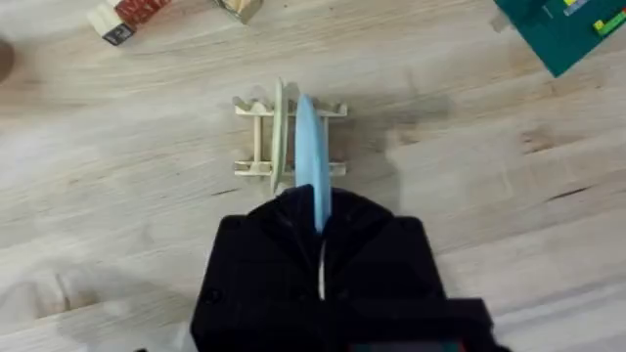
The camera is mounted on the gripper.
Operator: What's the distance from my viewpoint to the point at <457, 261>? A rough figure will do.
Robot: It's about 42 centimeters away.
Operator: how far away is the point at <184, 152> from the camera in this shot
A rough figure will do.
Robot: Close to 42 centimeters.
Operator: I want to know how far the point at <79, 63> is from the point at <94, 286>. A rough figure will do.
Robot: My estimate is 26 centimeters.
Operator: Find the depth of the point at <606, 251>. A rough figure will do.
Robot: 42 centimeters.
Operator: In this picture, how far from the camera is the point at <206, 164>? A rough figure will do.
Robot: That's 42 centimeters.
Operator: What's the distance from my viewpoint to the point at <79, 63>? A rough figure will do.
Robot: Around 42 centimeters.
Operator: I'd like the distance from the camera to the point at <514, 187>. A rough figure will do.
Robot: 42 centimeters from the camera.
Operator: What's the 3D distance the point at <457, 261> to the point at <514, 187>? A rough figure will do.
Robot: Looks like 11 centimeters.
